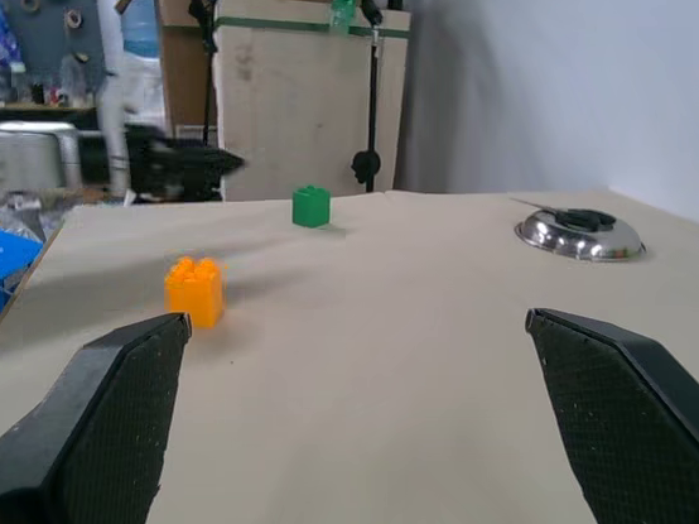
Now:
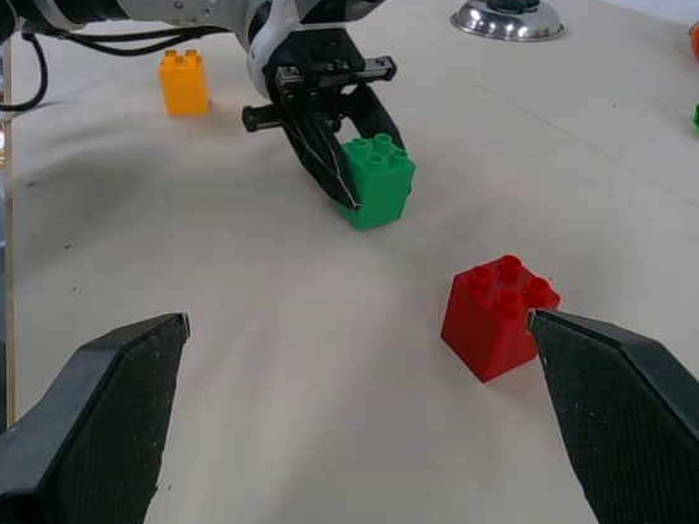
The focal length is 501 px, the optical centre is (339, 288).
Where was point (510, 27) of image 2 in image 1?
[581, 244]
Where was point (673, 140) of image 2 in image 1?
out of view
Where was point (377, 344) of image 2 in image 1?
out of view
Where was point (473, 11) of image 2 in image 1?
[540, 224]
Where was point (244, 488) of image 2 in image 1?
out of view
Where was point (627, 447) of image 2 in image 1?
on the gripper
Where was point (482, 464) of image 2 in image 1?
out of view
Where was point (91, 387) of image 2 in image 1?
on the gripper
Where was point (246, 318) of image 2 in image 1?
out of view
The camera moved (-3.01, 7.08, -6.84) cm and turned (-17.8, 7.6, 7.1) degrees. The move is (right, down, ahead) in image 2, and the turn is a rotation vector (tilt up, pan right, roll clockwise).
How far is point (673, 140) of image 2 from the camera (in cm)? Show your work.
Same point in image 1: out of view, so can't triangulate
Depth by eye ≈ 42.0 cm
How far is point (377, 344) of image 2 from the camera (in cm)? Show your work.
Same point in image 1: out of view, so can't triangulate
Depth by eye ≈ 24.7 cm
